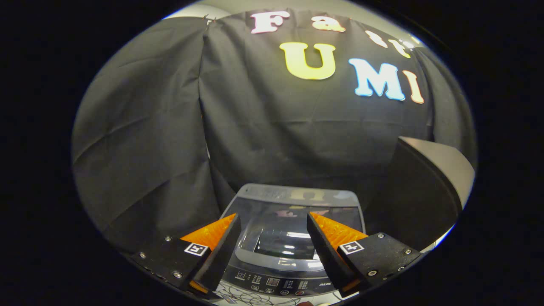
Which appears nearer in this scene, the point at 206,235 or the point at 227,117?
the point at 206,235

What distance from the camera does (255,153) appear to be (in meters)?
0.762

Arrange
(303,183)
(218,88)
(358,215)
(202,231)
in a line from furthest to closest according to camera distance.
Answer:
(303,183), (218,88), (358,215), (202,231)

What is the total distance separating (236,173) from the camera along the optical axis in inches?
31.29

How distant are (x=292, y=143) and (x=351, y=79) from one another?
587 mm

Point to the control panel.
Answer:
[276, 282]

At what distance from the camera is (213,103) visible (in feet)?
2.047

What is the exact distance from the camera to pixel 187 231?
55.4 centimetres

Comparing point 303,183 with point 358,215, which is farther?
point 303,183

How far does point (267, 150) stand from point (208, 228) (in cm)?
67.7

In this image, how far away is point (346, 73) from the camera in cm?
59.6

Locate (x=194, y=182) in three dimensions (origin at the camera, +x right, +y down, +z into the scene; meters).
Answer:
(-0.429, 0.143, 0.630)

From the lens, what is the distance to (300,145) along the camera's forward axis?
2.500ft

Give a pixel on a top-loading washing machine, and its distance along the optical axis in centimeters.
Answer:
(293, 199), 37.6 centimeters

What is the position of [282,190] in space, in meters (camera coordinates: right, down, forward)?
(0.020, 0.110, 0.414)

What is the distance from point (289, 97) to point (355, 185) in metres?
0.756

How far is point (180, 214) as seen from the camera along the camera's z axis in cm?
54.7

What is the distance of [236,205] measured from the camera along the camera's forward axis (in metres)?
0.379

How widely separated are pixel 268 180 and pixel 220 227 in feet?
2.364
